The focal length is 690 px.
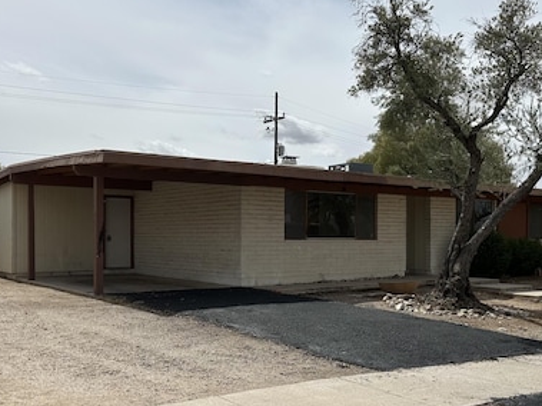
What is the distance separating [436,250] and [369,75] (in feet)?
24.9

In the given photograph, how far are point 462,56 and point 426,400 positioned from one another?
8650 mm

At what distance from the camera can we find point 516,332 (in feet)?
34.8

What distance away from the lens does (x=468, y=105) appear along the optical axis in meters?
13.8

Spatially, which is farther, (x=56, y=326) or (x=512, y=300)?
(x=512, y=300)

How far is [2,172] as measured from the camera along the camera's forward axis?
58.8 ft

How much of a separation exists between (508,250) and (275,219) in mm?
7713

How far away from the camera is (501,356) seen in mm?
8563

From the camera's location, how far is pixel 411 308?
12.7 metres

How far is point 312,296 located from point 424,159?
3916 mm

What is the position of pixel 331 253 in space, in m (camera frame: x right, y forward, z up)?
(1.48, 16.71, -1.25)

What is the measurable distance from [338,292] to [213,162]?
168 inches

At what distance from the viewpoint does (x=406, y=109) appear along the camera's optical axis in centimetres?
1339

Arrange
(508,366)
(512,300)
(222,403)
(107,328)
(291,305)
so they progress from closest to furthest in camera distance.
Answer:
1. (222,403)
2. (508,366)
3. (107,328)
4. (291,305)
5. (512,300)

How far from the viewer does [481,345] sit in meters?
9.16

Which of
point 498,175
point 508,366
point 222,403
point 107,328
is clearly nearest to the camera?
point 222,403

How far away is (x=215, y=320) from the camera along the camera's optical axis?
34.4 feet

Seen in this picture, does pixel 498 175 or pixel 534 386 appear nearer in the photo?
pixel 534 386

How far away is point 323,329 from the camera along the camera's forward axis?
32.3 feet

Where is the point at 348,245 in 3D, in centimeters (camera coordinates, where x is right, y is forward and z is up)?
(193, 1704, -106)

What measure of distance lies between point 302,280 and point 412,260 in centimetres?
503

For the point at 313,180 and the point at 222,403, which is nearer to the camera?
the point at 222,403

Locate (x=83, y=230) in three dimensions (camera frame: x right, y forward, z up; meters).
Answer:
(-5.07, 18.80, -0.77)
